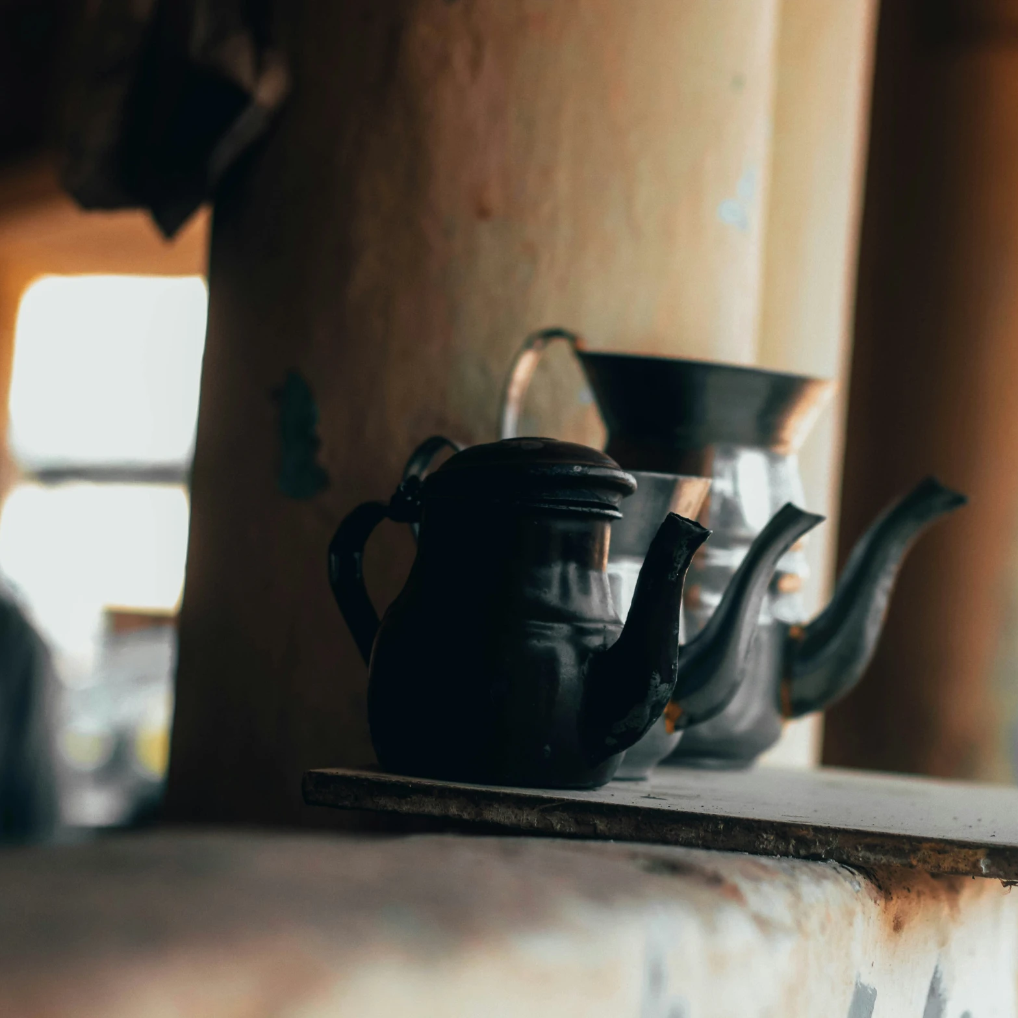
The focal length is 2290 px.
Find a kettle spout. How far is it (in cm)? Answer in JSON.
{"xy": [639, 648], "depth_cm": 101.8}
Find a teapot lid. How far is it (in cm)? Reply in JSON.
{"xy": [536, 477], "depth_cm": 103.7}
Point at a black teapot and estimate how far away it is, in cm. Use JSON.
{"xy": [516, 618], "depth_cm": 102.8}
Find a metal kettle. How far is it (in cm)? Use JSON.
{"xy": [738, 512], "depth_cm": 121.3}
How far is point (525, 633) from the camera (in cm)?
102.4
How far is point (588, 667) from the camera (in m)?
1.029
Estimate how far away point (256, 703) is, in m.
1.300
